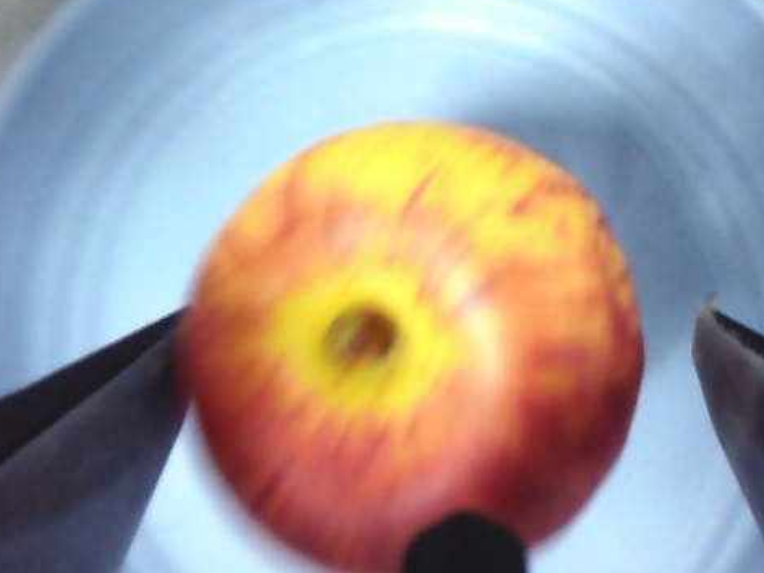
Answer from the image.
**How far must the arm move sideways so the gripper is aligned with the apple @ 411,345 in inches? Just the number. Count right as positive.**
-0.2

